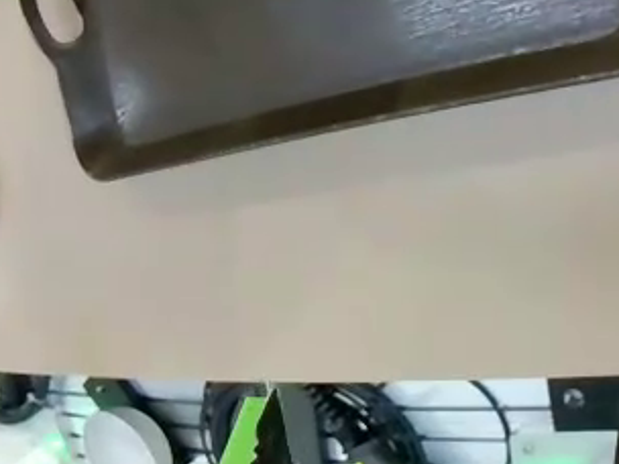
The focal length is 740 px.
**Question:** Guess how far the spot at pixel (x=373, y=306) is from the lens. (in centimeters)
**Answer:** roughly 44.3 cm

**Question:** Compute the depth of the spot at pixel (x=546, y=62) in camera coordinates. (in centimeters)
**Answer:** roughly 34.2 cm

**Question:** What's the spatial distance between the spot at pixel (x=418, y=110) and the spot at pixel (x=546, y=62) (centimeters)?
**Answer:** roughly 6.9 cm

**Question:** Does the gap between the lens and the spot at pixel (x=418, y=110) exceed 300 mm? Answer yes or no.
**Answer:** yes

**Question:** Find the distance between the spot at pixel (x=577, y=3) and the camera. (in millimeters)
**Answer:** roughly 333 mm

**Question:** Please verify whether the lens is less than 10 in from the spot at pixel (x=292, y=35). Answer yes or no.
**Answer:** no

